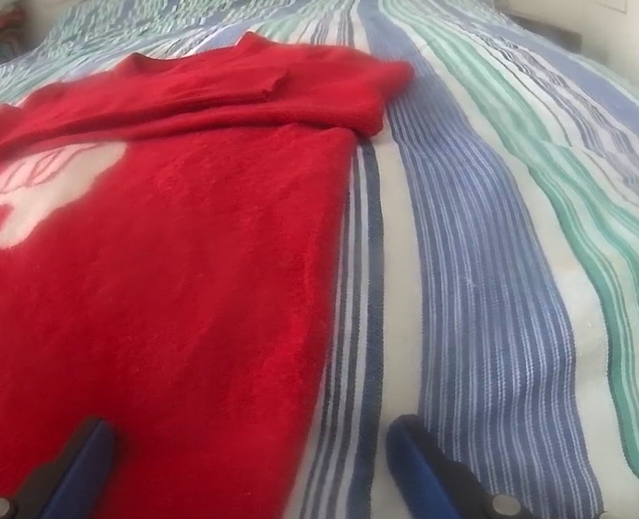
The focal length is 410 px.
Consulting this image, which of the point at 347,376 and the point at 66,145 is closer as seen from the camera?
the point at 347,376

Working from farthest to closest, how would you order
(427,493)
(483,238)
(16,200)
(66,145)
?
(66,145), (16,200), (483,238), (427,493)

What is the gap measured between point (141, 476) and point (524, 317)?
0.388 ft

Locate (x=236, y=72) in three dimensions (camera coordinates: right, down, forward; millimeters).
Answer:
(-56, -142, 282)

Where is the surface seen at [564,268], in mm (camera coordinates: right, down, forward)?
(92, 0, 134)

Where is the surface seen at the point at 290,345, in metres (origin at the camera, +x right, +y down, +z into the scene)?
(-0.008, 0.023, 0.106)

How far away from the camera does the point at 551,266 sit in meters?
0.135

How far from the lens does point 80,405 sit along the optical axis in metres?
0.089

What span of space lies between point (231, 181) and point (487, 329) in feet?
0.376

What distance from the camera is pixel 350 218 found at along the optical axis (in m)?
0.154

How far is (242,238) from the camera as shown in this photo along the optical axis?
13.8cm

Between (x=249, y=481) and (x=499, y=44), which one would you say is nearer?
(x=249, y=481)

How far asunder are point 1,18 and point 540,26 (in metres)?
2.489

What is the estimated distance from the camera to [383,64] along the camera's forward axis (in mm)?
297

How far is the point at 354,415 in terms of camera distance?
9.6 cm

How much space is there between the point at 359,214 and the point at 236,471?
10.5 cm

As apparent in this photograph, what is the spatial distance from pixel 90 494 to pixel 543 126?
12.04 inches

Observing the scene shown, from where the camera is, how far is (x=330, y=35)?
42.0cm

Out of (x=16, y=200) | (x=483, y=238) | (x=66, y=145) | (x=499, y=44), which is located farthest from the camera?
(x=499, y=44)

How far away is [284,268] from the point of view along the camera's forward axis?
0.127 metres

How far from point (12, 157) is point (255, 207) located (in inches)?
9.15

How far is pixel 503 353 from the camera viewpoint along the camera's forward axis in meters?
0.109
